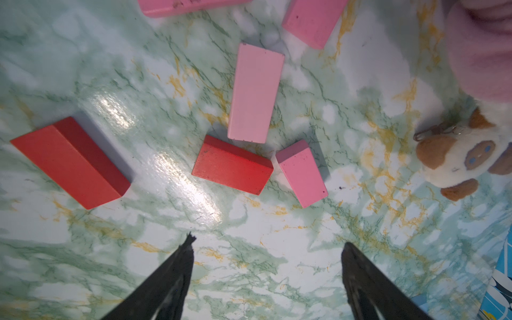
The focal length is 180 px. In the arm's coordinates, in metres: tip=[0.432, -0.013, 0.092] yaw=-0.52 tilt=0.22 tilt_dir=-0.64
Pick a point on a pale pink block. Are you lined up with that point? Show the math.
Pale pink block: at (260, 62)
Spot straight below the gripper: (247, 177)
Error right in the picture ≈ 0.012 m
Error up in the picture ≈ 0.082 m
Picture right, in the arm's axes = (cos(yaw), sin(yaw)) = (cos(-0.52), sin(-0.52)) = (0.868, -0.497)
Picture up, in the arm's axes = (-sin(yaw), cos(yaw)) = (0.497, 0.868)
Move = error right × picture right + error up × picture up = 0.012 × (0.868, -0.497) + 0.082 × (0.497, 0.868) = (0.051, 0.065) m
Goal = tip + move = (0.432, -0.013) + (0.051, 0.065) = (0.483, 0.052) m
Length of the move = √(0.051² + 0.065²) = 0.083 m
Lined up (within 0.02 m)? 0.083 ≥ 0.02, so no
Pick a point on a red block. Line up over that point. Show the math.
Red block: at (226, 164)
Spot straight below the gripper: (247, 177)
Error right in the picture ≈ -0.016 m
Error up in the picture ≈ 0.014 m
Picture right, in the arm's axes = (cos(yaw), sin(yaw)) = (cos(-0.52), sin(-0.52)) = (0.868, -0.497)
Picture up, in the arm's axes = (-sin(yaw), cos(yaw)) = (0.497, 0.868)
Move = error right × picture right + error up × picture up = -0.016 × (0.868, -0.497) + 0.014 × (0.497, 0.868) = (-0.007, 0.020) m
Goal = tip + move = (0.432, -0.013) + (-0.007, 0.020) = (0.425, 0.007) m
Length of the move = √((-0.007)² + 0.020²) = 0.021 m
Already lined up (within 0.02 m)? 0.021 ≥ 0.02, so no
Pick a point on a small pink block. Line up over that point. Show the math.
Small pink block: at (296, 160)
Spot straight below the gripper: (247, 177)
Error right in the picture ≈ 0.041 m
Error up in the picture ≈ 0.012 m
Picture right, in the arm's axes = (cos(yaw), sin(yaw)) = (cos(-0.52), sin(-0.52)) = (0.868, -0.497)
Picture up, in the arm's axes = (-sin(yaw), cos(yaw)) = (0.497, 0.868)
Move = error right × picture right + error up × picture up = 0.041 × (0.868, -0.497) + 0.012 × (0.497, 0.868) = (0.042, -0.010) m
Goal = tip + move = (0.432, -0.013) + (0.042, -0.010) = (0.474, -0.023) m
Length of the move = √(0.042² + (-0.010)²) = 0.043 m
Already lined up (within 0.02 m)? 0.043 ≥ 0.02, so no
